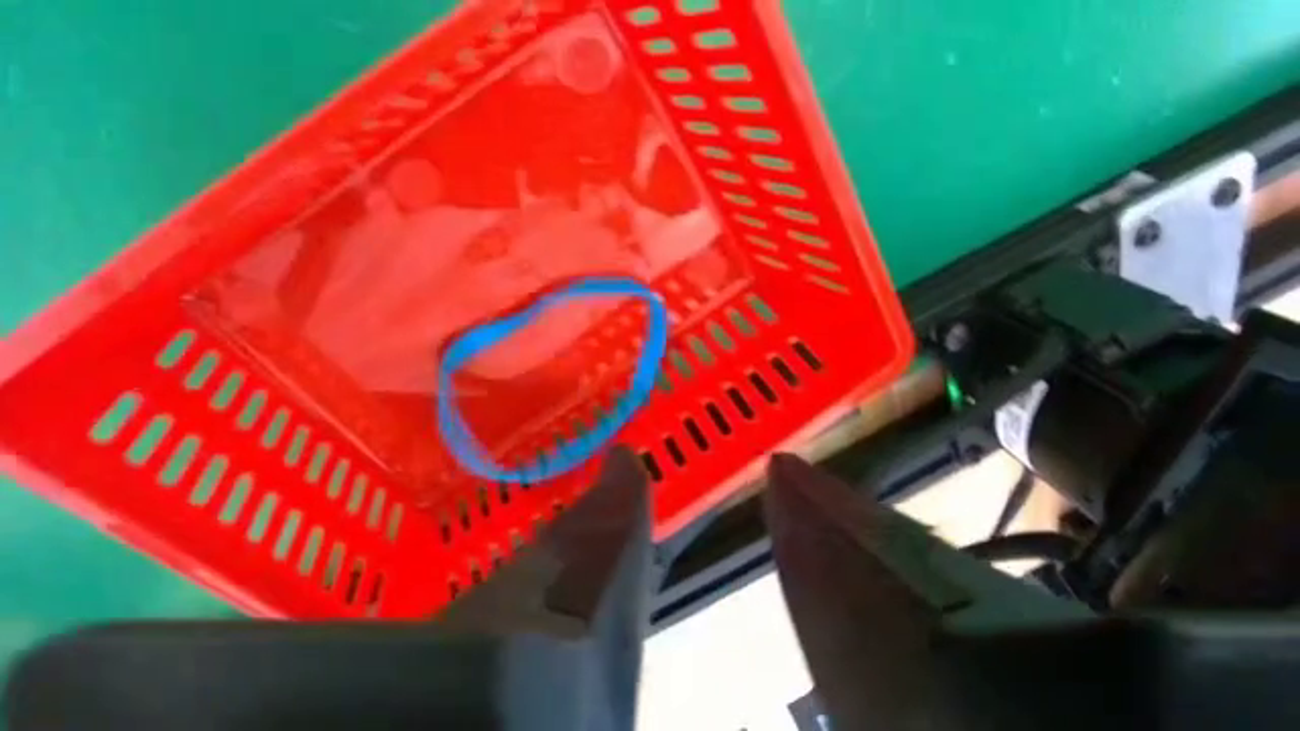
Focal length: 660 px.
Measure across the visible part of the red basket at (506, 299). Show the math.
Actual size ≈ 15.4 cm
Edges: (150, 555), (815, 98)
Apparent size = √((815 - 150)² + (555 - 98)²) = 807 px
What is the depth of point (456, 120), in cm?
15.6
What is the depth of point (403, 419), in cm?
18.7
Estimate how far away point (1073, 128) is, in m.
0.209
